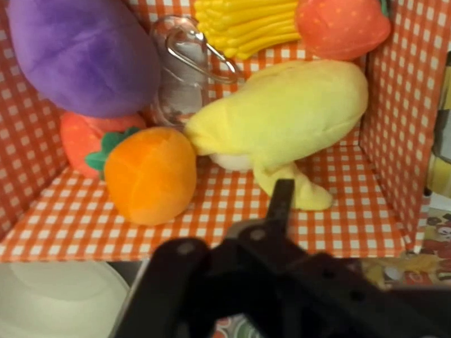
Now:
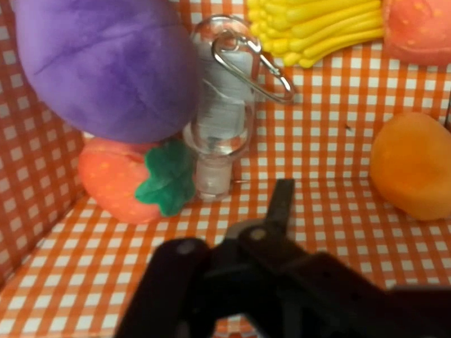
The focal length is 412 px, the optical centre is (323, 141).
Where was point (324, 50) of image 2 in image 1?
[256, 47]
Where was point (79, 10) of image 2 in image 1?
[53, 23]
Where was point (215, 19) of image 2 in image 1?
[167, 18]
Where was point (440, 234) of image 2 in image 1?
[351, 191]
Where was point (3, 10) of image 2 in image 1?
[1, 18]
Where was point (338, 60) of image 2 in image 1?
[271, 51]
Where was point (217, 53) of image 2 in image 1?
[169, 46]
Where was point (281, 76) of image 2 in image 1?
[227, 61]
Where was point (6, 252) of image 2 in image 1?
[16, 197]
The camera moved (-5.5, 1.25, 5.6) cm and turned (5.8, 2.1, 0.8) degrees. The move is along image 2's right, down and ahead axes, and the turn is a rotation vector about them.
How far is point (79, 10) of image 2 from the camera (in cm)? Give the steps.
Same point in image 1: (53, 23)
Lens distortion: small
Without the rotation = (53, 23) rotated by (-5.8, -2.1, -0.8) degrees = (36, 69)
Parallax in y = 69 - 10 = 59 px
Pixels from centre = 69 - 141 = -72 px
Depth = (focal length * move down - pixels from centre * move ahead) / parallax = (412 * 1.25 - (-72) * 5.6) / 59 = (515 - (-403.2)) / 59 = 918.2 / 59 = 15.6 cm
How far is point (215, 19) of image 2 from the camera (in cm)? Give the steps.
Same point in image 1: (167, 18)
Lens distortion: small
Without the rotation = (167, 18) rotated by (-5.8, -2.1, -0.8) degrees = (152, 63)
Parallax in x = 152 - 215 = -63 px
Pixels from centre = 152 - 323 = -171 px
Depth = (focal length * move right - pixels from centre * move ahead) / parallax = (412 * (-5.5) - (-171) * 5.6) / (-63) = (-2266 - (-957.6)) / (-63) = -1308.4 / (-63) = 20.8 cm
